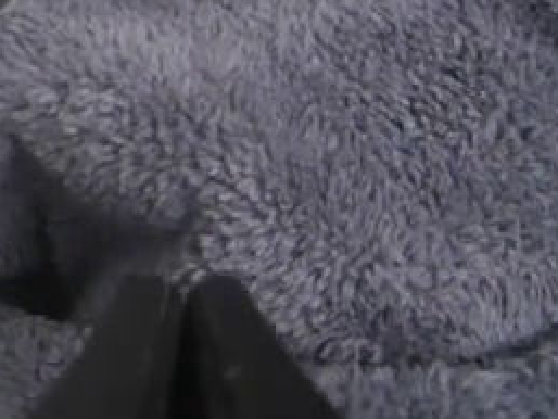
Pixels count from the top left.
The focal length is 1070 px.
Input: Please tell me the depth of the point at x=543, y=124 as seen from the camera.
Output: I'd say 6.7 in.
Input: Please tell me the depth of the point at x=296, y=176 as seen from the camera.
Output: I'd say 6.5 in.
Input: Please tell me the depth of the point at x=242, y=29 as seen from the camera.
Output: I'd say 7.1 in.
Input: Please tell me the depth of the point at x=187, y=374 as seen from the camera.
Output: I'd say 4.0 in.
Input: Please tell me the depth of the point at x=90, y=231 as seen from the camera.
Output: I'd say 7.8 in.
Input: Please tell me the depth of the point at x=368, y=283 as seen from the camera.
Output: I'd say 6.4 in.
